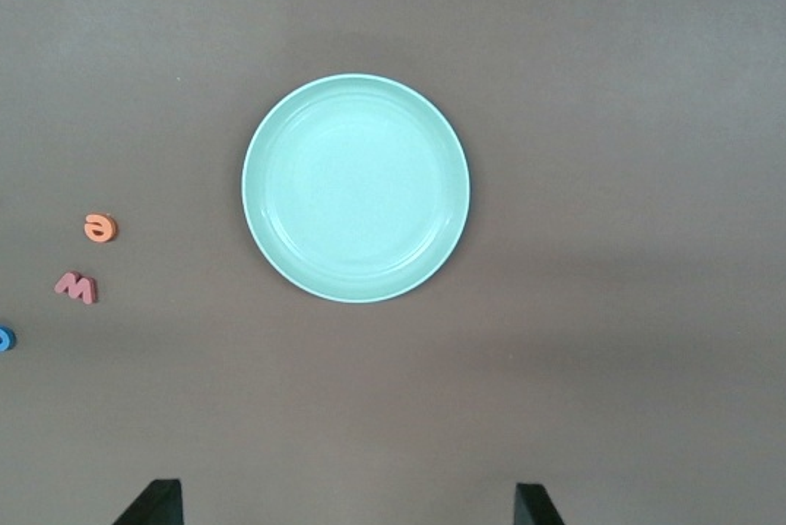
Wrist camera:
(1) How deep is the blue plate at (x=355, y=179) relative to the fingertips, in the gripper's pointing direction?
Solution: 363 millimetres.
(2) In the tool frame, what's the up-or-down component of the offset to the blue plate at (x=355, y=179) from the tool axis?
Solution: Up: 119 millimetres.
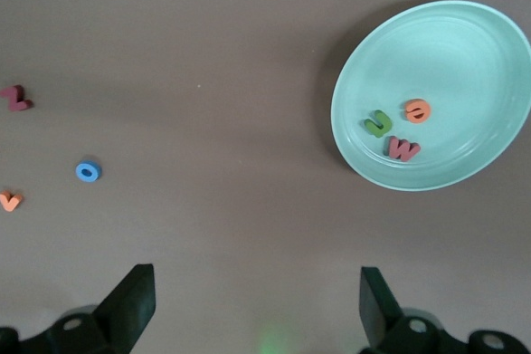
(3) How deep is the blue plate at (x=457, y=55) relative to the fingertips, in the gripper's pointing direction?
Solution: 191 millimetres.
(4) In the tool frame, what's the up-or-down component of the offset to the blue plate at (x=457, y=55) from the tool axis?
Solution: Up: 128 millimetres.
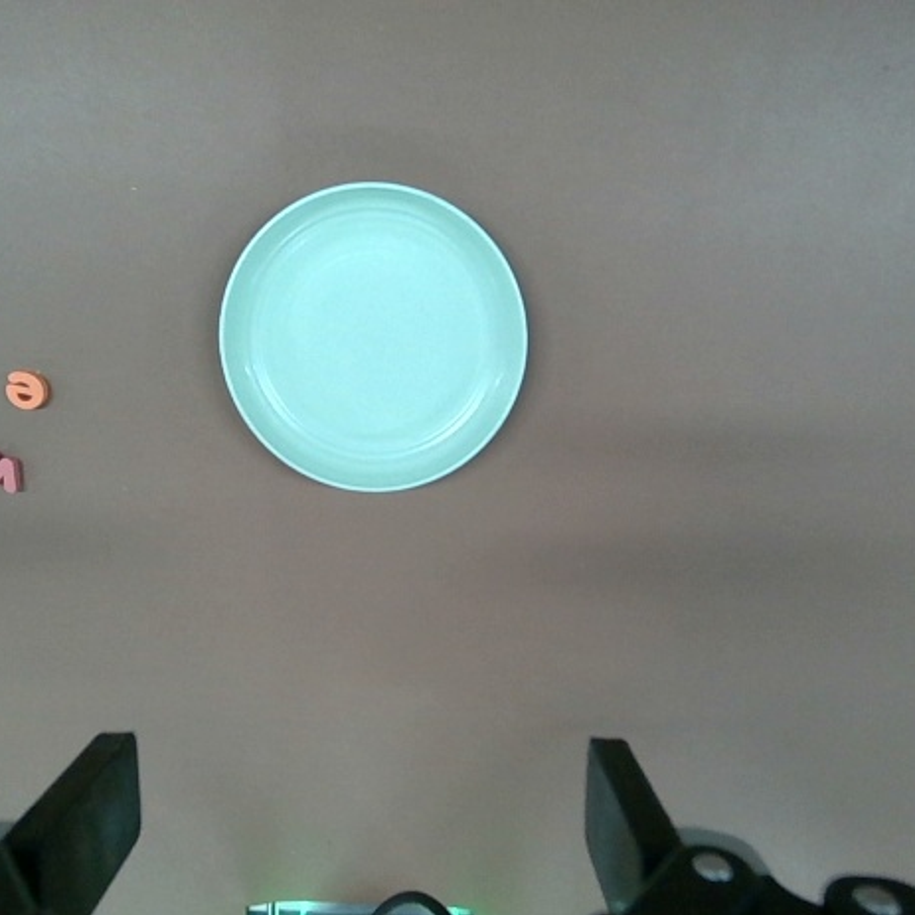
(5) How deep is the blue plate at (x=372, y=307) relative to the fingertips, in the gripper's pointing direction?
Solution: 361 millimetres.
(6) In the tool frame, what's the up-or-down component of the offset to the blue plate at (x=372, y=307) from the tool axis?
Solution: Up: 132 millimetres.
